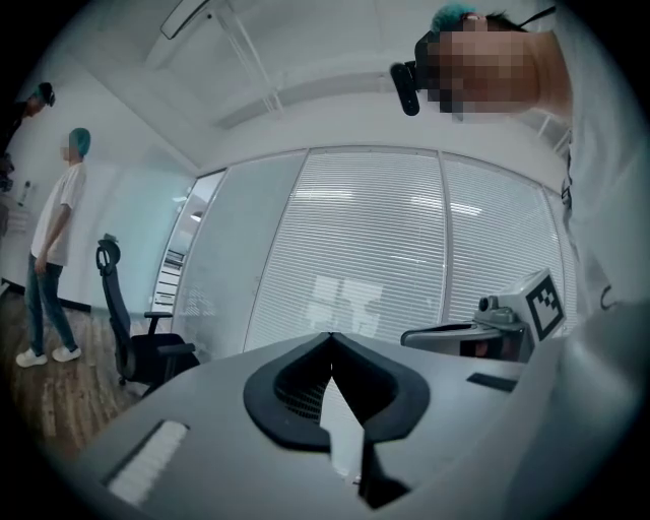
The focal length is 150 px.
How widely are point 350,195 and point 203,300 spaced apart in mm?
1510

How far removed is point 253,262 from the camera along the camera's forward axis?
1.080 metres

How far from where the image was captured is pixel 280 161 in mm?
1349

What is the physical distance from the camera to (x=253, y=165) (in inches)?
58.62

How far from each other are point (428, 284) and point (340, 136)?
4.588 ft

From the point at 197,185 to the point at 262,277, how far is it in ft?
8.048

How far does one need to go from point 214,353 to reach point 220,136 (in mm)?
3517

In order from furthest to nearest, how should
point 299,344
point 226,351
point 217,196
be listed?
point 217,196 > point 226,351 > point 299,344

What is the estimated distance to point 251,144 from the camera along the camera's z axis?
1632mm

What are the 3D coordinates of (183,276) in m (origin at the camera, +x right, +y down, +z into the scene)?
(-1.559, 0.214, 1.334)

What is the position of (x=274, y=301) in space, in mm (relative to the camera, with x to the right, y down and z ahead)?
(-323, 280, 938)

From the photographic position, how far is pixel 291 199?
1145 mm

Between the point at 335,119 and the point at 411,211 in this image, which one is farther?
the point at 335,119

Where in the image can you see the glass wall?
[406,255]

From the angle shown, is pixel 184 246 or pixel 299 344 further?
pixel 184 246

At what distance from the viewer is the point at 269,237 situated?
110.5cm

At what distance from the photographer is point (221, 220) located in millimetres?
1357

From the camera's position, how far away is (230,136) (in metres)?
2.040
